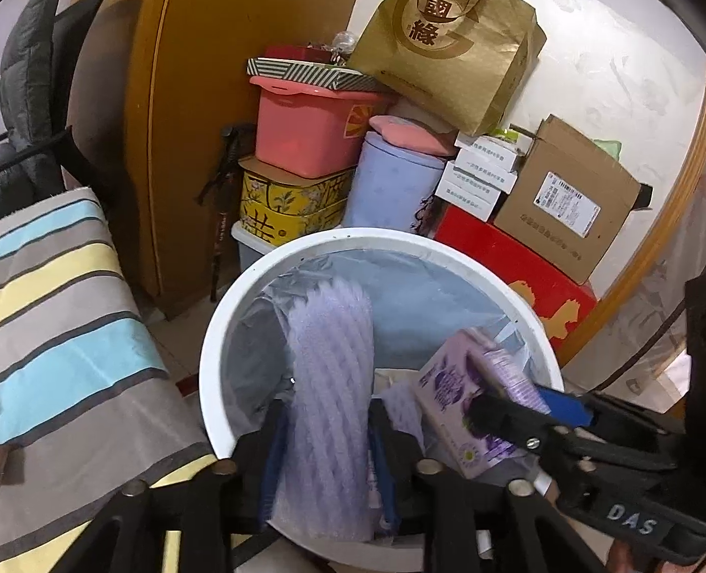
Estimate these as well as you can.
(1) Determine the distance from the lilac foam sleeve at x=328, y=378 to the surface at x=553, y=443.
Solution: It's about 0.095 m.
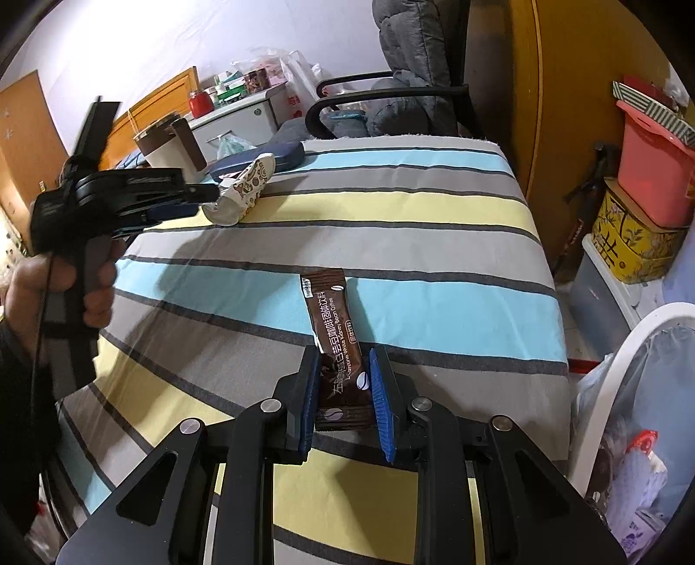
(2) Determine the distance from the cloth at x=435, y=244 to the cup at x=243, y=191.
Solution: It's about 0.179 m.
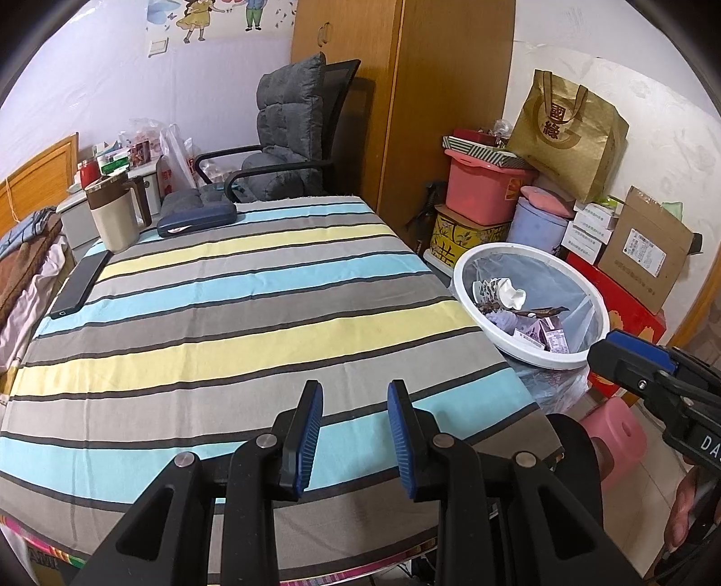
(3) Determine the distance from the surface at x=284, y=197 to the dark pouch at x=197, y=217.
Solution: It's about 0.264 m.
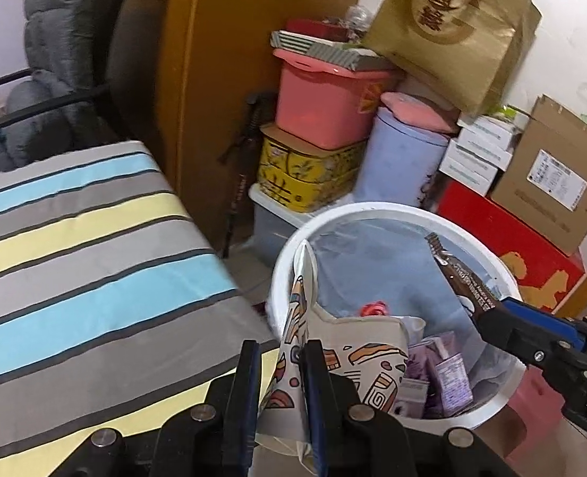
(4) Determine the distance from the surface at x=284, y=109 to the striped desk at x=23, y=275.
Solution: It's about 0.663 m.
